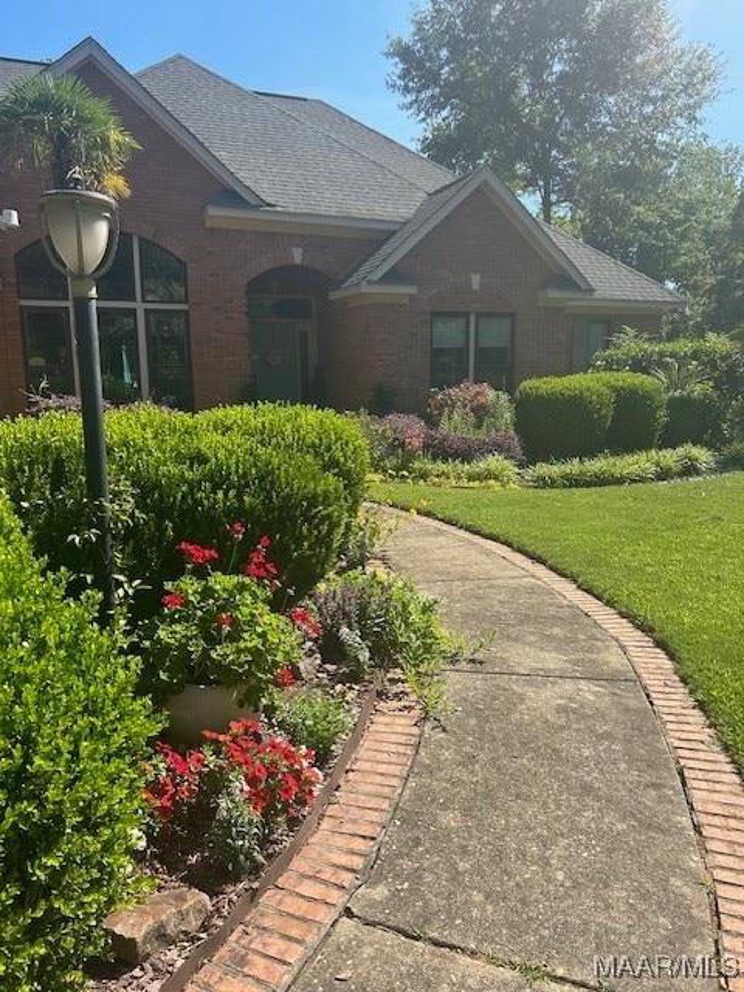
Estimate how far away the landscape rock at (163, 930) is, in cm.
227.5
